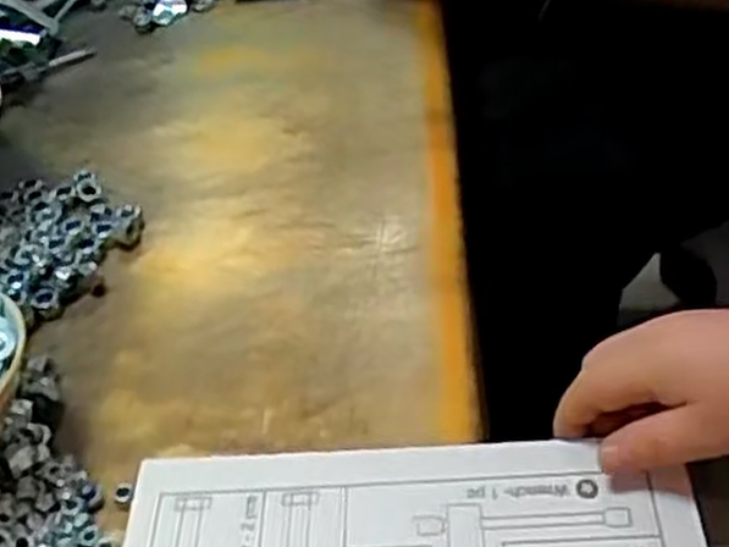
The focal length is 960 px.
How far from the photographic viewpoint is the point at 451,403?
46.3cm

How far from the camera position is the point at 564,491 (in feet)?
1.345

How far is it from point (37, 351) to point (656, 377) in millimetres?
328

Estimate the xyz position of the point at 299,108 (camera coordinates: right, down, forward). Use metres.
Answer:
(-0.047, -0.120, 0.686)

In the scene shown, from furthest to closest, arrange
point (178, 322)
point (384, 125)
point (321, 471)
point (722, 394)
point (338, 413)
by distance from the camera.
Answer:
1. point (384, 125)
2. point (178, 322)
3. point (338, 413)
4. point (321, 471)
5. point (722, 394)

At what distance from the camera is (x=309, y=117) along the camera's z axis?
67.3 cm

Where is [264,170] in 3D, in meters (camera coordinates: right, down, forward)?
(-0.067, -0.069, 0.634)

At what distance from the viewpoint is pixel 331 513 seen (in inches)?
16.39

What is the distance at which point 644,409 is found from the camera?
40.3 centimetres

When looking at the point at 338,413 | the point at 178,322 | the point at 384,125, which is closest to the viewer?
the point at 338,413

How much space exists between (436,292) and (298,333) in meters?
0.079

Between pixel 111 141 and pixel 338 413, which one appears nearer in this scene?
pixel 338 413

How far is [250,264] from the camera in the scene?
56.8 cm

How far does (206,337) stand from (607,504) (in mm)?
233

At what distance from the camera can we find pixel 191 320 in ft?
1.774

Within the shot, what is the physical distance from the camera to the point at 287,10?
32.17 inches

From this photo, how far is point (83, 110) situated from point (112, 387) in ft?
0.983

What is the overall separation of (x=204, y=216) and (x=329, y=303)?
115mm

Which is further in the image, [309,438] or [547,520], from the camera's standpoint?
[309,438]

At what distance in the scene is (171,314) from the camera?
1.785ft

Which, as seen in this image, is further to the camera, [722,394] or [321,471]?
[321,471]

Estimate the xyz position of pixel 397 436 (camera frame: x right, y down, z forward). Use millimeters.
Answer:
(16, 77, 458)

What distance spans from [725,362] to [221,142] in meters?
0.402
